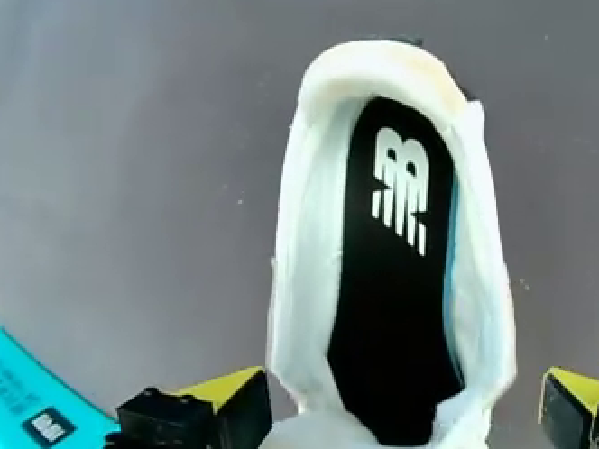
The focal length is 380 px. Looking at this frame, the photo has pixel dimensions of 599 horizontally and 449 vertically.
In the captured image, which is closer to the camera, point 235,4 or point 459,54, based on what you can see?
point 459,54

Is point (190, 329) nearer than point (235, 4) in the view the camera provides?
No

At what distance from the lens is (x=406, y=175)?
17.6 cm

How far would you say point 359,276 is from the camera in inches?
7.54

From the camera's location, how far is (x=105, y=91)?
1.008 feet

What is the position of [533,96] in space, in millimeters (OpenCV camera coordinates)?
(133, -78, 185)

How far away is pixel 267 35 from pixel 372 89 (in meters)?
0.161

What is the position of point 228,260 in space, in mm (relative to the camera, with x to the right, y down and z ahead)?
(-51, 25, 268)

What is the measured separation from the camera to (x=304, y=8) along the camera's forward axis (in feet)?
0.761

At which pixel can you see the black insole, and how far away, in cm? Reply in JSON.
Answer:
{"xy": [396, 276], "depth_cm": 18.4}

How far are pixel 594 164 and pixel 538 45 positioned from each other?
82 millimetres

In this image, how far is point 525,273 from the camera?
7.71 inches

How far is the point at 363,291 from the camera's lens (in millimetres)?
191

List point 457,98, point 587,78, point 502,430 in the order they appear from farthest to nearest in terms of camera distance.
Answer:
point 502,430, point 587,78, point 457,98

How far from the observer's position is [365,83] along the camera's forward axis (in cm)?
11.4

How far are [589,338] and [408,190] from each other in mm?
156

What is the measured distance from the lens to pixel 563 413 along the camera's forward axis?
70 millimetres

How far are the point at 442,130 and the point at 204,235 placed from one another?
0.644 ft
